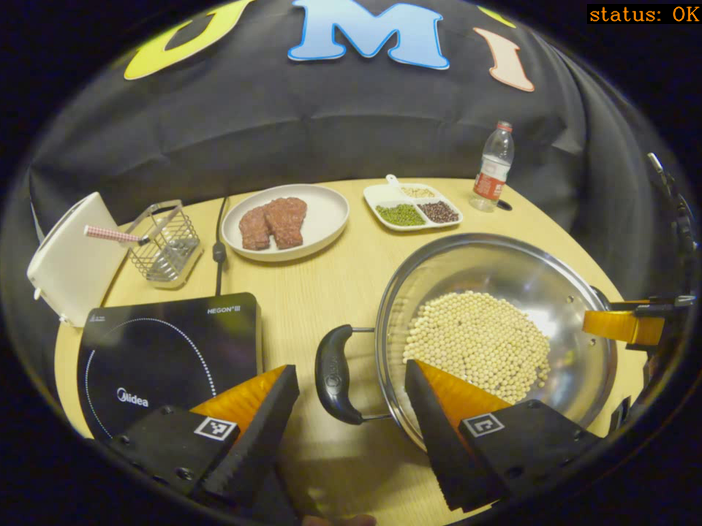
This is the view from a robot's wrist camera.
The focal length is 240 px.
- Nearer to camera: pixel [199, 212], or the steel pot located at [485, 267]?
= steel pot located at [485, 267]
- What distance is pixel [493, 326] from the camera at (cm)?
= 22.1
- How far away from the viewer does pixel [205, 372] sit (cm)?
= 14.3
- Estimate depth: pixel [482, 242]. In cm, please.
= 23.5
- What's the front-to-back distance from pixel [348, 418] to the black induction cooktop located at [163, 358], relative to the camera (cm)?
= 3.5
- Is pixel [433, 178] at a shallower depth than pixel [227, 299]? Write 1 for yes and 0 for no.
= 0
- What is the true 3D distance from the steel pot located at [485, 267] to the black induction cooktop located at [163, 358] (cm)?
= 36.1
